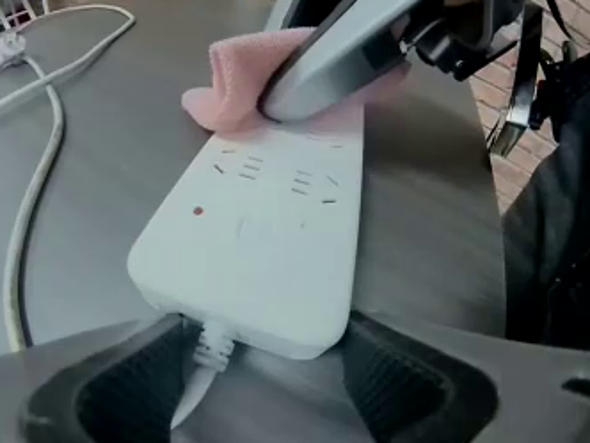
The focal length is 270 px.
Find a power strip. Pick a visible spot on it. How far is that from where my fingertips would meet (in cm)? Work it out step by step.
Where the fingertips would meet: at (283, 308), depth ~ 11.0 cm
Power strip: at (265, 212), depth ~ 11.4 cm
Forward = object depth - fingertip depth = 11.4 - 11.0 = 0.4 cm
Right of the fingertips ~ -0.8 cm
Down from the fingertips ~ -4.2 cm
Distance = sqrt(forward**2 + right**2 + down**2) = sqrt(0.4**2 + (-0.8)**2 + (-4.2)**2) = 4.3 cm
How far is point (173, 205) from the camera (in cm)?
11.1
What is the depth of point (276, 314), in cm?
8.6
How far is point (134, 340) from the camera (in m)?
0.06
